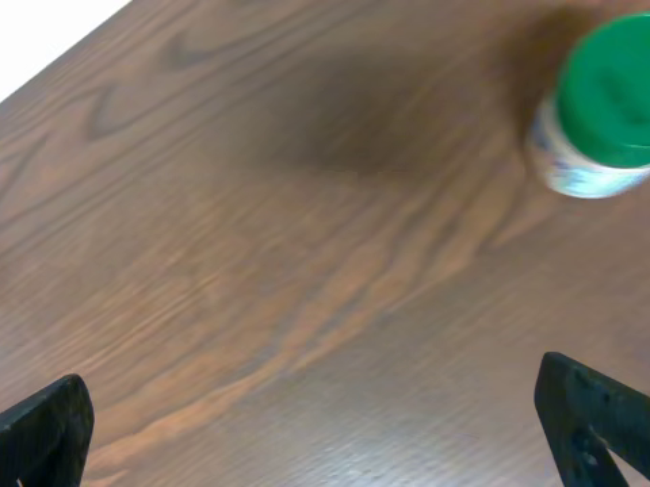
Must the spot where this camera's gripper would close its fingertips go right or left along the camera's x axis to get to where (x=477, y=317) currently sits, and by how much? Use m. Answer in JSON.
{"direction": "right", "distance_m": 0.099}

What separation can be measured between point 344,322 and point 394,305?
3.5cm

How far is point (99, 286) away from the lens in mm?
335

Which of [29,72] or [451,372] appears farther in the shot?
[29,72]

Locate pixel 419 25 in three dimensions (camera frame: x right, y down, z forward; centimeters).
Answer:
(6.8, -15.9, 32.1)

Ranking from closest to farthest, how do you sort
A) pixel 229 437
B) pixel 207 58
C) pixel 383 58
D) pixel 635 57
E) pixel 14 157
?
pixel 635 57, pixel 229 437, pixel 383 58, pixel 207 58, pixel 14 157

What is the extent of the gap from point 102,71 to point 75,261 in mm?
169

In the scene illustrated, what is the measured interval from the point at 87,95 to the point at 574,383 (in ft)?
1.359

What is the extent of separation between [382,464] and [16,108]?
0.427 m

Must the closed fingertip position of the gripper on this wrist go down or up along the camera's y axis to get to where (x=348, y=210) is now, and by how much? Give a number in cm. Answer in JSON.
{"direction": "up", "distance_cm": 5.7}

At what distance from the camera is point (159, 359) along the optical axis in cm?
31.3

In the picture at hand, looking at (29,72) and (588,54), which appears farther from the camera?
(29,72)

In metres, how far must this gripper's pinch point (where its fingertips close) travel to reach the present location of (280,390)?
0.209

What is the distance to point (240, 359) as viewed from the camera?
0.302 meters

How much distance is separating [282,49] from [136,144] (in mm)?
141

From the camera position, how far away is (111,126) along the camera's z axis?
0.360 m

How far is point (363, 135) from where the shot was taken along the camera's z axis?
31.3 centimetres

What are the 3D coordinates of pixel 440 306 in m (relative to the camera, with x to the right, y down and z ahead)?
(0.073, 0.040, 0.281)

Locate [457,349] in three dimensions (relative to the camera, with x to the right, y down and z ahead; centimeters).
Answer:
(8.1, 6.5, 27.5)

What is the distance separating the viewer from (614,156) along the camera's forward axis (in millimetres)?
216

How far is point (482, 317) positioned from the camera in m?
0.275

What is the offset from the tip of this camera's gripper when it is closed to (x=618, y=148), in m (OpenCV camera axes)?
(0.140, -0.079, 0.113)

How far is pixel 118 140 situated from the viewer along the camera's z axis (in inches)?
14.02

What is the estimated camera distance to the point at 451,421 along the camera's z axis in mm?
268

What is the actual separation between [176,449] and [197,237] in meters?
0.150

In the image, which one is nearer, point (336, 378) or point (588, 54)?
point (588, 54)

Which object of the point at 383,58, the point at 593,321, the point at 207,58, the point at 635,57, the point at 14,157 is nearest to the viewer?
the point at 635,57
